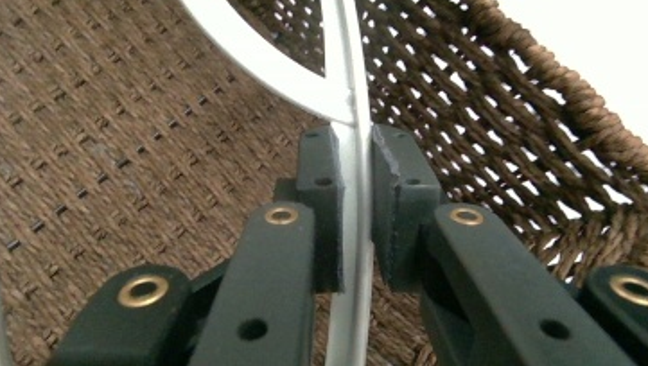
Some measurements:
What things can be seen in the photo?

A dark two-jawed gripper, a white plastic-looking object with a straight bar and a curved arm, and a brown woven basket are in view.

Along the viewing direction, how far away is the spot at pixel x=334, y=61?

Approx. 108 millimeters

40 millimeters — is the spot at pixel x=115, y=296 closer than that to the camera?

No

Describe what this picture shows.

A dark gripper holds the straight bar of a white object, with the woven surface of a brown basket behind it.

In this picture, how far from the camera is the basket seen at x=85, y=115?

Approx. 214 millimeters

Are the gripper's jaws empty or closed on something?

Closed on something

